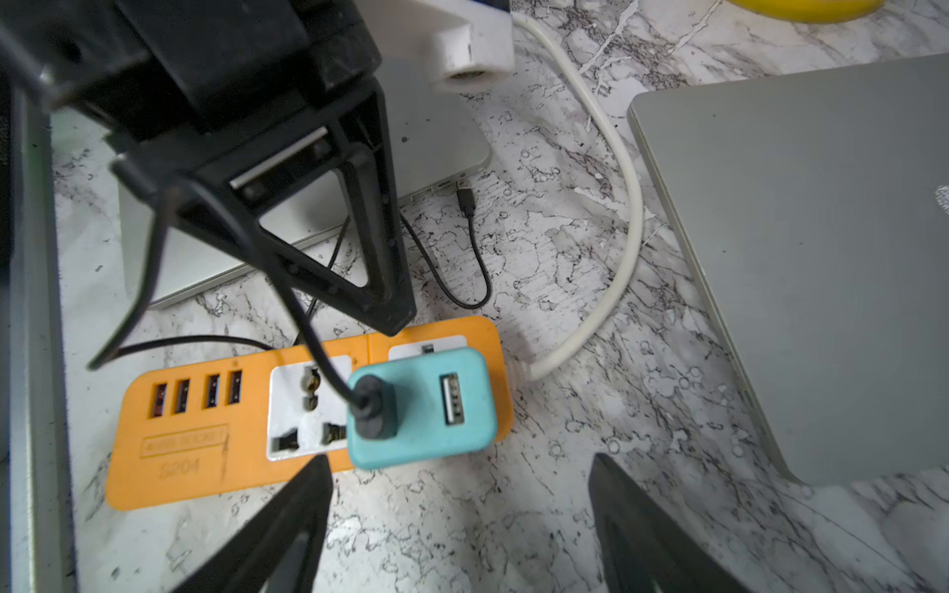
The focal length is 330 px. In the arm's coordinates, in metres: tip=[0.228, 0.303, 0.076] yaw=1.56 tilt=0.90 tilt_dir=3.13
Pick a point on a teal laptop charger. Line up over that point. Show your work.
Teal laptop charger: at (424, 408)
Going straight down, the gripper lands at: (466, 470)
Offset right in the picture ≈ -0.011 m
Offset up in the picture ≈ 0.016 m
Picture right, in the arm's axes = (cos(yaw), sin(yaw)) = (cos(1.56), sin(1.56)) = (0.011, 1.000)
Picture up, in the arm's axes = (-sin(yaw), cos(yaw)) = (-1.000, 0.011)
Move = offset right · picture right + offset up · picture up = -0.011 · (0.011, 1.000) + 0.016 · (-1.000, 0.011) = (-0.016, -0.011) m
New position = tip + move = (0.228, 0.303) + (-0.016, -0.011) = (0.212, 0.292) m
Length of the move = √((-0.016)² + (-0.011)²) = 0.019 m
Lined up already (within 0.02 m)? 0.019 < 0.02, so yes
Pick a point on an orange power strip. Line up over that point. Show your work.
Orange power strip: at (205, 451)
Going straight down, the gripper lands at: (466, 470)
Offset right in the picture ≈ -0.102 m
Offset up in the picture ≈ 0.007 m
Picture right, in the arm's axes = (cos(yaw), sin(yaw)) = (cos(1.56), sin(1.56)) = (0.011, 1.000)
Picture up, in the arm's axes = (-sin(yaw), cos(yaw)) = (-1.000, 0.011)
Move = offset right · picture right + offset up · picture up = -0.102 · (0.011, 1.000) + 0.007 · (-1.000, 0.011) = (-0.008, -0.102) m
New position = tip + move = (0.228, 0.303) + (-0.008, -0.102) = (0.220, 0.201) m
Length of the move = √((-0.008)² + (-0.102)²) = 0.102 m
Lined up already (within 0.02 m)? 0.102 ≥ 0.02, so no
